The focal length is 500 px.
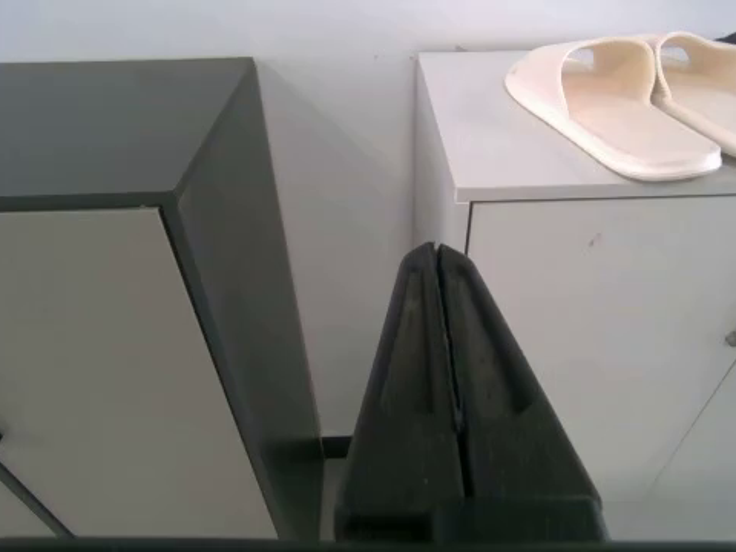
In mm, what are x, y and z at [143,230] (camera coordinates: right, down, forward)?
(-129, -26, 296)

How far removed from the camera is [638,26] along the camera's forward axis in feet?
1.442

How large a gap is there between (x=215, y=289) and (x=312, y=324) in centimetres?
40.7

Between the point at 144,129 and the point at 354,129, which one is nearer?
the point at 144,129

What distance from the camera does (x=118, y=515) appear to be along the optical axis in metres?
0.597

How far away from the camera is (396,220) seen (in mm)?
596

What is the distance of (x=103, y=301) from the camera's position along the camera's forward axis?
0.336 metres

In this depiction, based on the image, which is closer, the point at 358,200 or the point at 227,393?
the point at 227,393

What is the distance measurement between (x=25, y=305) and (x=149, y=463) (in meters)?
0.240

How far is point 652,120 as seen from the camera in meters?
0.287

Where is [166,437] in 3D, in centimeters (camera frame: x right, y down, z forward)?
(-18.7, 15.1, 47.4)

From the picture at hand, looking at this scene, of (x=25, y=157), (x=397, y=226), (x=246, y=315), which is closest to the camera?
(x=25, y=157)

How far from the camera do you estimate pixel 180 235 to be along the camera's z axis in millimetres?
302

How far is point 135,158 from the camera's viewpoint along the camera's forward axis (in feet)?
1.047

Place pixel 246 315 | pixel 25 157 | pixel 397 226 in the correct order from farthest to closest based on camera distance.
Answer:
1. pixel 397 226
2. pixel 246 315
3. pixel 25 157

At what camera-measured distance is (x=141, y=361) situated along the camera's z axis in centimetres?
38.2

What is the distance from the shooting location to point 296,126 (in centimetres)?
51.5

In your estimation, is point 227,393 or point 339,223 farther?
point 339,223

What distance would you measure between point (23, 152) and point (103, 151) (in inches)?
1.98

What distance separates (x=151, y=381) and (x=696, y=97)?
43.8cm

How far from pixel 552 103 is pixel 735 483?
48.3 cm

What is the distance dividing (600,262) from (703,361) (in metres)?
0.148

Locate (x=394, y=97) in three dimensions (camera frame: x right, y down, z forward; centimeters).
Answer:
(2.7, -17.5, 49.1)
